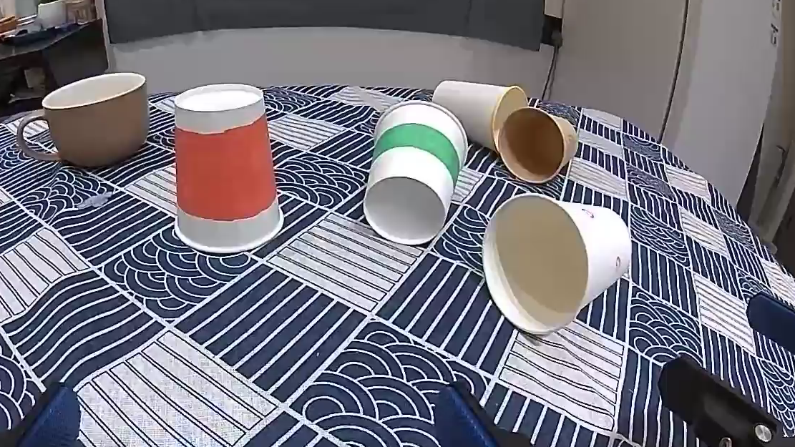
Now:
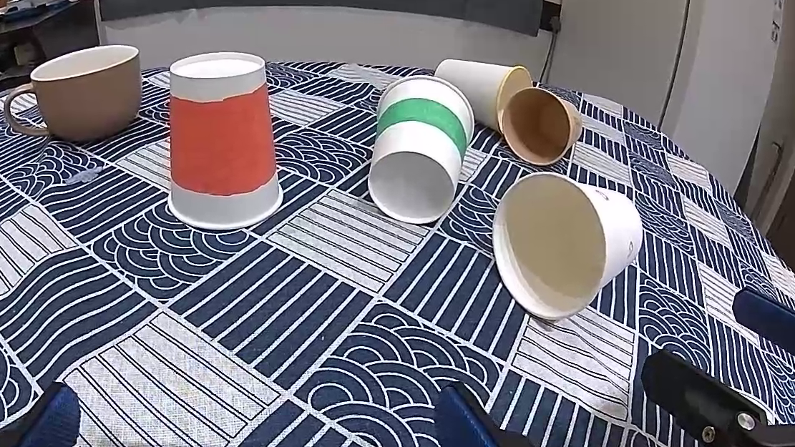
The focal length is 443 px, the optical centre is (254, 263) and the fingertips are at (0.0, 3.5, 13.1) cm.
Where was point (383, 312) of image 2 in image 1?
[376, 330]
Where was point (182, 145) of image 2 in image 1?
[187, 174]
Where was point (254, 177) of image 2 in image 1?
[255, 203]
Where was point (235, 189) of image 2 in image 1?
[238, 215]
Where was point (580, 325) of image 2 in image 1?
[568, 339]
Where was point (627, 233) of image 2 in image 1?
[613, 250]
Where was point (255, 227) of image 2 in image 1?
[256, 251]
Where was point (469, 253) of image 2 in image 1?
[460, 272]
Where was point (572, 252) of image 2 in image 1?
[558, 270]
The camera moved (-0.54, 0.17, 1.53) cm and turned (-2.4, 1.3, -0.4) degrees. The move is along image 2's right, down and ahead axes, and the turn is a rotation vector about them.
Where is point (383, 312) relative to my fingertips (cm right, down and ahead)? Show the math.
Match in image 1: (376, 330)
Lens distortion: small
Without the rotation = (376, 330) rotated by (2.4, -1.3, 0.4) degrees = (364, 312)
Parallax in x = 364 - 383 = -19 px
Pixels from centre = 364 - 254 = 110 px
Depth = (focal length × move right - pixels from centre × move ahead) / parallax = (443 × (-0.54) - 110 × 1.53) / (-19) = (-239.22 - 168.3) / (-19) = -407.52 / (-19) = 21.4 cm
Right of the camera ≈ 6.5 cm
Down from the camera ≈ 2.5 cm
From the fingertips = (right, down, depth) - fingertips = (6.5, 2.5, 21.4) - (0.0, 3.5, 13.1) = (6.5, -1.0, 8.3) cm
Is that point where the fingertips would close? no
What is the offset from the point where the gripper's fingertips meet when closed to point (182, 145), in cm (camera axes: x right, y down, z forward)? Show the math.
Match in image 1: (187, 174)
Lens distortion: small
Without the rotation = (187, 174) rotated by (2.4, -1.3, 0.4) degrees = (177, 154)
Parallax in y = 154 - 145 = 9 px, too small to triangulate
Estimated depth ≈ 23.8 cm
Right of the camera ≈ -4.0 cm
Down from the camera ≈ -6.6 cm
From the fingertips = (right, down, depth) - fingertips = (-4.0, -6.6, 23.8) - (0.0, 3.5, 13.1) = (-4.0, -10.1, 10.7) cm
Is that point where the fingertips would close? no
